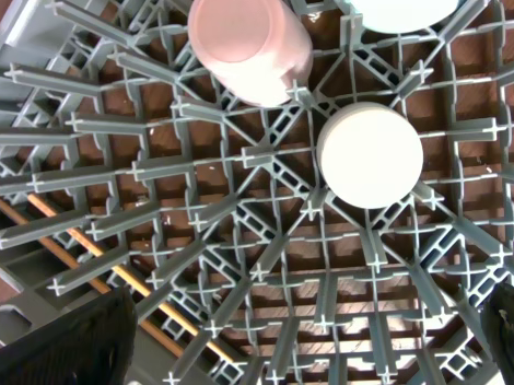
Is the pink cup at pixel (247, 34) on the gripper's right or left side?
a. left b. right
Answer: a
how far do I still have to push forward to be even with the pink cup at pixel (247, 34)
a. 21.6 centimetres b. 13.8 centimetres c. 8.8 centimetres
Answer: b
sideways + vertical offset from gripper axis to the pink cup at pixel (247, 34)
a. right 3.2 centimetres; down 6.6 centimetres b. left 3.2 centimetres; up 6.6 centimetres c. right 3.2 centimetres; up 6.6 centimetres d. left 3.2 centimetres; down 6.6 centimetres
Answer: b
